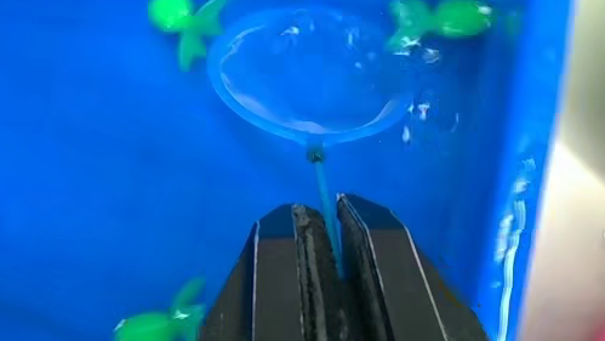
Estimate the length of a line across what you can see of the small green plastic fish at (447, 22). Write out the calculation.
True size: about 3.5 cm
Edges: (396, 24), (491, 22)
Size in pixels = sqrt((491 - 396)^2 + (24 - 22)^2) = 95 px
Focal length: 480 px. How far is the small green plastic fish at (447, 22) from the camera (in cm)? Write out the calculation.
Depth = focal length * true size / size in pixels = 480 * 3.5 / 95 = 17.7 cm
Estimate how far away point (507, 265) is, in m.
0.087
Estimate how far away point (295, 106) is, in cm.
16.8
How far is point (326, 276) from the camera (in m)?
0.071
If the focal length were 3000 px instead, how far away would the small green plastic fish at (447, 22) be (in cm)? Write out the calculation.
Depth = focal length * true size / size in pixels = 3000 * 3.5 / 95 = 110.5 cm
